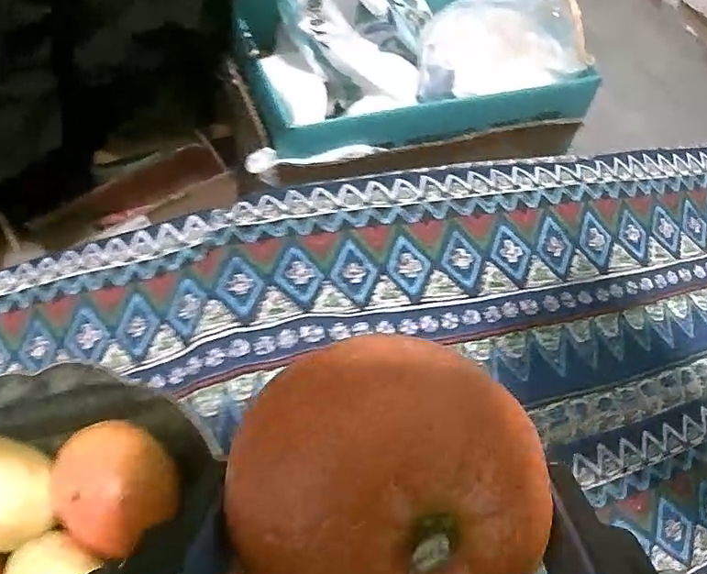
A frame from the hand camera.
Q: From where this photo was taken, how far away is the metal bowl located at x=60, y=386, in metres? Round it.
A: 0.26 m
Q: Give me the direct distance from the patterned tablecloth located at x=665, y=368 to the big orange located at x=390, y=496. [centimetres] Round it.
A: 33 cm
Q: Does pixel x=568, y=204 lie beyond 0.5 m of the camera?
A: no
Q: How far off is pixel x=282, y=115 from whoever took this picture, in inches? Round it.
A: 18 in
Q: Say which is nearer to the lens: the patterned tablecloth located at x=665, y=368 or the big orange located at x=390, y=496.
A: the big orange
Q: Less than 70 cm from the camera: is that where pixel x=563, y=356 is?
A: yes
